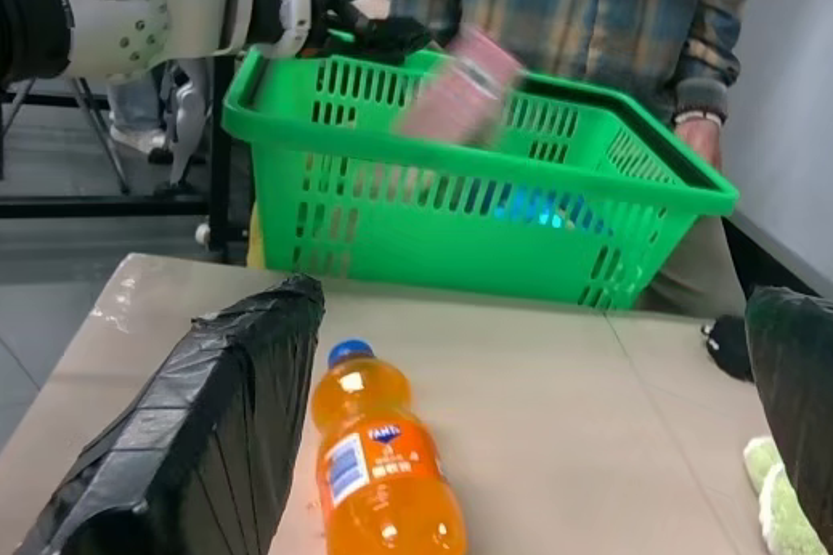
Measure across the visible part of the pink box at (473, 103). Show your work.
Real span ≈ 6.4 cm
Opposite edges: (432, 75), (499, 120)
Span in the image = √((499 - 432)² + (120 - 75)²) = 81 px
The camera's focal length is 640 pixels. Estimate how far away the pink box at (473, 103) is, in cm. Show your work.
Distance from the camera = focal length · real span / span in the image = 640 · 6.4 / 81 = 50.6 cm
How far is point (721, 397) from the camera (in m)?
0.48
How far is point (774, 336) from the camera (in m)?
0.09
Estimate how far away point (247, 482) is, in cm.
7.0
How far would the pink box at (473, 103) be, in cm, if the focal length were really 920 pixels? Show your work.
Distance from the camera = focal length · real span / span in the image = 920 · 6.4 / 81 = 72.7 cm
